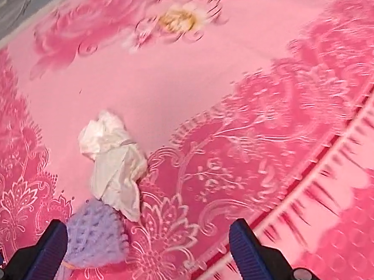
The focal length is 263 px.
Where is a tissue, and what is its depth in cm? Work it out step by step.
Pixel: (114, 157)
Edge pixels: (92, 174), (146, 159)
Size in pixels = √((146 - 92)² + (174 - 159)²) = 56 px
Real size ≈ 5.9 cm
Depth = focal length × real size / size in pixels = 263 × 5.9 / 56 = 27.7 cm
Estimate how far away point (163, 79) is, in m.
0.340
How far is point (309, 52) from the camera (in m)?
0.273
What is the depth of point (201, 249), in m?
0.217
